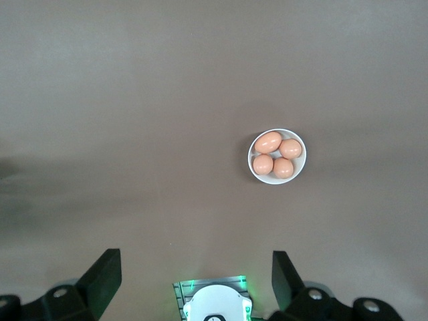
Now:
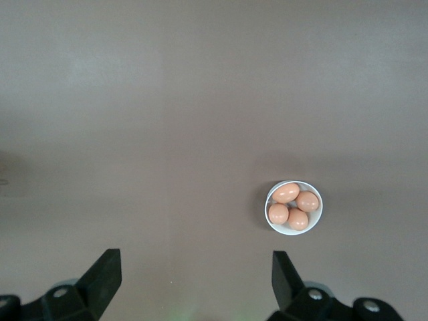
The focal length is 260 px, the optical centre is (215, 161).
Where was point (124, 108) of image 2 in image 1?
[96, 77]
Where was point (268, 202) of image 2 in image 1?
[252, 154]
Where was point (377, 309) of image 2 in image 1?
on the gripper
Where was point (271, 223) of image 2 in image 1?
[256, 174]
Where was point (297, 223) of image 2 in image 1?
[282, 171]
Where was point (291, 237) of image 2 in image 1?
[277, 186]
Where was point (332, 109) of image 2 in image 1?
[306, 50]
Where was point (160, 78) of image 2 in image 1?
[126, 41]
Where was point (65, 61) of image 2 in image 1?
[29, 35]
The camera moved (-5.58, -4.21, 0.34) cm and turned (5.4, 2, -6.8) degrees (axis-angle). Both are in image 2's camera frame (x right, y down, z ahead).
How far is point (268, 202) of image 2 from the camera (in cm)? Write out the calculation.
In image 1: (252, 154)
Lens distortion: small
Without the rotation = (252, 154) rotated by (-5.4, -2, 6.8) degrees = (242, 182)
Shift in x = 242 - 268 = -26 px
Pixels from centre = 242 - 215 = 27 px
Depth = (focal length * move right - pixels from centre * move ahead) / shift = (260 * (-5.58) - 27 * 0.34) / (-26) = (-1450.8 - 9.18) / (-26) = -1459.98 / (-26) = 56.2 cm
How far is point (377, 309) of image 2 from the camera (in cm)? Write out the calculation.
In image 1: it moves with the camera, so can't triangulate
Depth by eye ~ 9.2 cm
